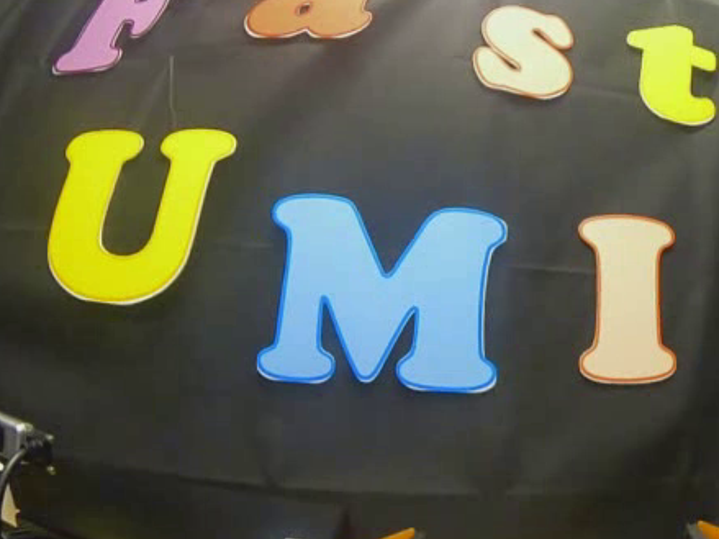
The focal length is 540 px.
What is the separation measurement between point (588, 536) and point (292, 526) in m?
0.440

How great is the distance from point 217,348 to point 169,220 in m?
0.230

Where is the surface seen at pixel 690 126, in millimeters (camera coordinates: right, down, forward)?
(552, -304, 760)

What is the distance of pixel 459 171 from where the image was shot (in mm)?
756

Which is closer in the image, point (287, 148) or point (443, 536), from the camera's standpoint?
point (443, 536)

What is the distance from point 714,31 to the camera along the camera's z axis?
82.7cm

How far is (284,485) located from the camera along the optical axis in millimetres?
677

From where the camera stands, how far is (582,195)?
2.413 ft

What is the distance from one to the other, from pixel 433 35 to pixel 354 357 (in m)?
0.614

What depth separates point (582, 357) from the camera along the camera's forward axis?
0.677 meters

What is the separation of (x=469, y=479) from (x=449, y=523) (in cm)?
8.0

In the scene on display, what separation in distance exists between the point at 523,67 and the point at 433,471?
0.731 meters

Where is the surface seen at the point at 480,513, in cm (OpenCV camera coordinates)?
(14.6, 38.2, 64.4)

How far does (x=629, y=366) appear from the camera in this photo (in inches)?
26.30

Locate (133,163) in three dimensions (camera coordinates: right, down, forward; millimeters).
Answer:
(-394, -200, 811)

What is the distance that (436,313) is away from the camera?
27.76 inches

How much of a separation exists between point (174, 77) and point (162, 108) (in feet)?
0.239

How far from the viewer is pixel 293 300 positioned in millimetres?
727

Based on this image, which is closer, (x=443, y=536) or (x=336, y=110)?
(x=443, y=536)

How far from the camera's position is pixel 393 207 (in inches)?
29.46
